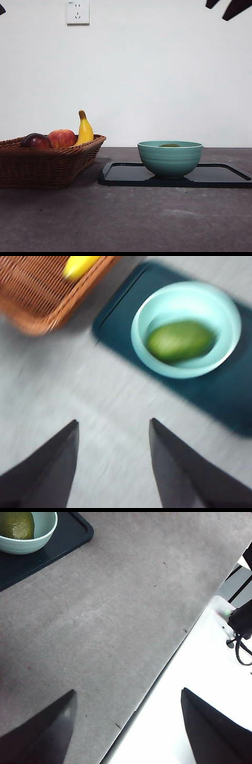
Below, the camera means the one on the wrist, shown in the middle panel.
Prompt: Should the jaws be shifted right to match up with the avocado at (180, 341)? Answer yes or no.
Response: Yes.

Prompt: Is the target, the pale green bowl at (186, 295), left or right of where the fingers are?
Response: Relative to the end effector, the pale green bowl at (186, 295) falls on the right.

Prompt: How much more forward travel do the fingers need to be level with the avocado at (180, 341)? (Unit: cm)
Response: In the pointing direction, the distance still to close between the jaws and the avocado at (180, 341) is 20.3 centimetres.

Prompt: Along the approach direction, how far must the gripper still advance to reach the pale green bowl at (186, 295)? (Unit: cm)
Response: Along where the gripper points, the separation between its tips and the pale green bowl at (186, 295) is 24.7 centimetres.

